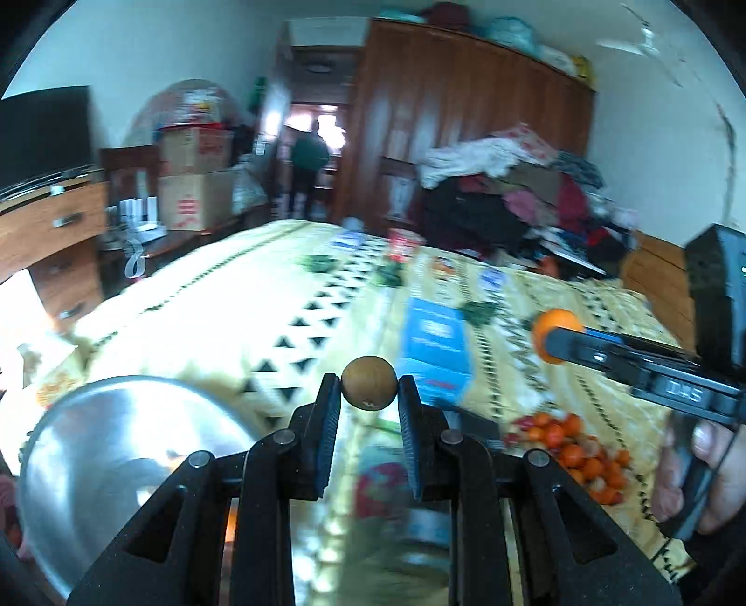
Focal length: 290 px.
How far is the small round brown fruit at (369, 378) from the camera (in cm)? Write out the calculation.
Physical span ≈ 2.4 cm
Edges: (369, 355), (369, 411)
Span in the image = 411 - 355 = 56 px
Depth = focal length · physical span / span in the image = 290 · 2.4 / 56 = 12.4 cm
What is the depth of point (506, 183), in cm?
141.4
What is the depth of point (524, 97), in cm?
147.9
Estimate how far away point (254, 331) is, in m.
0.518
